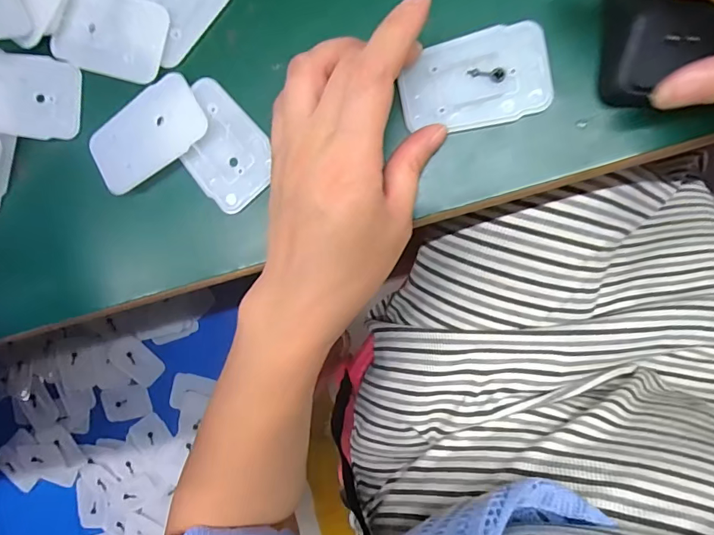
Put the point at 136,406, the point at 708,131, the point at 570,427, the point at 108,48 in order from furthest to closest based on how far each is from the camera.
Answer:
the point at 136,406
the point at 570,427
the point at 108,48
the point at 708,131

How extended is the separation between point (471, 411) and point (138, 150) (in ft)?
0.891

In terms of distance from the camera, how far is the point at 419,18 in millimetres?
179

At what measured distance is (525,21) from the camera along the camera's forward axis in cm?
22.0

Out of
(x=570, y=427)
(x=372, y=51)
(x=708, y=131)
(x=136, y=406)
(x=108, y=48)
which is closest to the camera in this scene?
(x=372, y=51)

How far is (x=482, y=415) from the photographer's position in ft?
1.029

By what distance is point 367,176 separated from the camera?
7.07 inches

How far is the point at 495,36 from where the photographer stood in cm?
22.1

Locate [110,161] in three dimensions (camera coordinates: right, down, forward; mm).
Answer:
(-139, -60, 239)

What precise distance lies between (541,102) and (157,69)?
202 millimetres

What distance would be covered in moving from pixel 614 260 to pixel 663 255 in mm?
55

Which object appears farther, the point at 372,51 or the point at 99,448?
the point at 99,448

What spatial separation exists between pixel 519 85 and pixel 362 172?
0.102 meters

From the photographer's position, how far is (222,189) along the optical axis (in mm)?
241

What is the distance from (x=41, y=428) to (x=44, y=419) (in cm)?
1.3

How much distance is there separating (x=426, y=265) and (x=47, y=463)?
0.584m

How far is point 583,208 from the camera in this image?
298 millimetres

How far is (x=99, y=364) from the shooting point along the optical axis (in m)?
0.555

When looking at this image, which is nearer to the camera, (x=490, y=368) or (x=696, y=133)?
(x=696, y=133)

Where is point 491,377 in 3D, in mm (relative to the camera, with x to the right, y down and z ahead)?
(92, 76, 314)

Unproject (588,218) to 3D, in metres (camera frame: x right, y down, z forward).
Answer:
(0.149, -0.032, 0.302)

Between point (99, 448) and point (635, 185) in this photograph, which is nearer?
point (635, 185)

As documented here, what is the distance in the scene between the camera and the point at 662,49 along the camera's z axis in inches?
7.73
